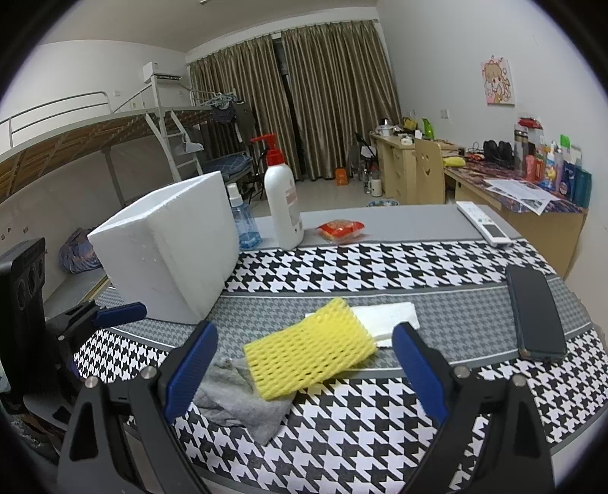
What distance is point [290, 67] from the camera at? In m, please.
2.73 m
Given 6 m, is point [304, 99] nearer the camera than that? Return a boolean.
true
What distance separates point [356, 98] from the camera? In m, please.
2.93 m
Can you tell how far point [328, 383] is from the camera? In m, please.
0.19 m
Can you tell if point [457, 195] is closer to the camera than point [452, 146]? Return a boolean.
true
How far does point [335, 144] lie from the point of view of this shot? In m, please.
3.38 m
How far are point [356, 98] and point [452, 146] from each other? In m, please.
2.27 m
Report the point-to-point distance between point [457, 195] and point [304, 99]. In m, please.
3.22 m
